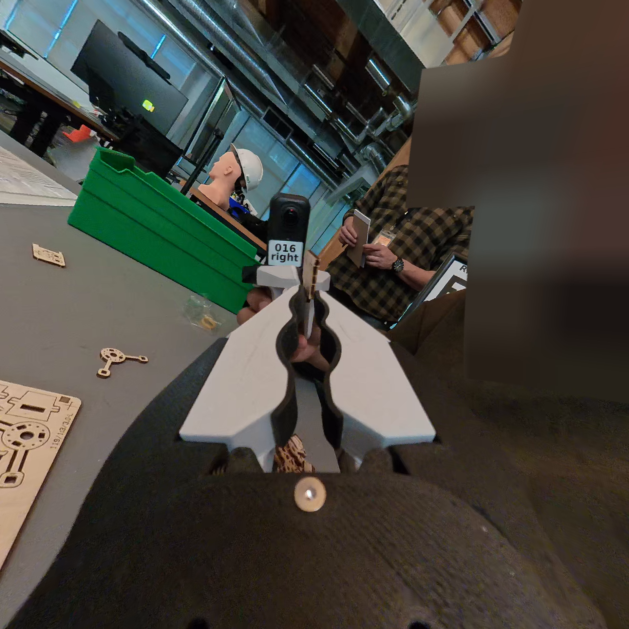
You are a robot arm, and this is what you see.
**Question:** What's the 3D distance the point at (254, 376) to the point at (21, 557), in cm?
**Answer:** 11.4 centimetres

**Question:** Depth estimate for the point at (167, 92), please. (in cm)
**Answer:** 455.7 centimetres

**Question:** Looking at this photo, what's the depth of the point at (329, 529), in cm?
**Answer:** 4.6 centimetres

**Question:** Along the viewing direction, how far away is the point at (103, 293), in cm?
**Answer:** 26.2 centimetres

